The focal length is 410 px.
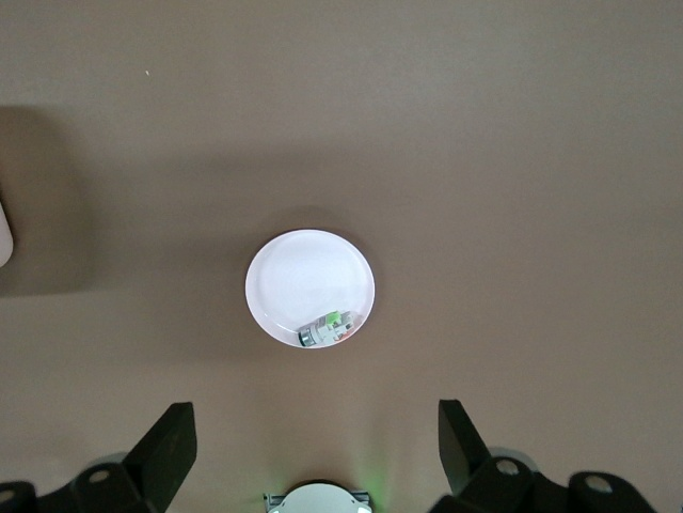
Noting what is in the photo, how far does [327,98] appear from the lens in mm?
522

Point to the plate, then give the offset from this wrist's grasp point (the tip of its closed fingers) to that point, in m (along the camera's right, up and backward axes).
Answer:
(311, 280), offset (-0.037, 0.027, -0.436)

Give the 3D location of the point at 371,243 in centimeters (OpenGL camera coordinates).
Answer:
(4.0, 2.1, -58.6)

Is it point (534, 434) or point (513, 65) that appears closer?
point (513, 65)

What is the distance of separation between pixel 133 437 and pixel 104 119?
511 millimetres

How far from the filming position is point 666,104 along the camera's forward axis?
53.0 cm

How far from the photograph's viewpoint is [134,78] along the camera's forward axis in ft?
1.676

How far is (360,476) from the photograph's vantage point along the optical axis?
72.5 cm

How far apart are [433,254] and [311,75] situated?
11.48 inches

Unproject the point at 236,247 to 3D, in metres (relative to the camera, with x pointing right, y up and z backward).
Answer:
(-0.152, 0.015, -0.586)

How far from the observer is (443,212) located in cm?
57.2

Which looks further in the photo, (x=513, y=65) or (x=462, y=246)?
(x=462, y=246)

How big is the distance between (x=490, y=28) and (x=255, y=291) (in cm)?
45.9

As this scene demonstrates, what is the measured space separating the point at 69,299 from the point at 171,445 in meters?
0.594

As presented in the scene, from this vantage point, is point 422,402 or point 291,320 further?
point 422,402

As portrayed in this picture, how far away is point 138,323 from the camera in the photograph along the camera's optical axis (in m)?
0.622

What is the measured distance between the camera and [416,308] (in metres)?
0.620

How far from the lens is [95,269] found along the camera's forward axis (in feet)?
1.945
